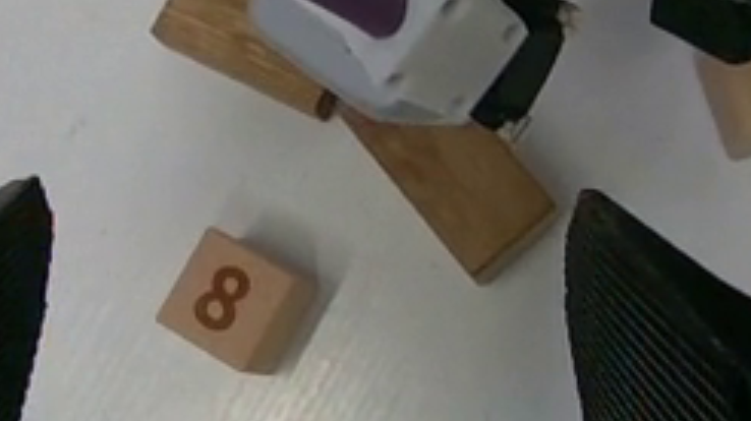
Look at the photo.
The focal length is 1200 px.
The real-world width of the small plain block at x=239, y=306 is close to 3 cm.
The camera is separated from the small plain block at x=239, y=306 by 32 cm.
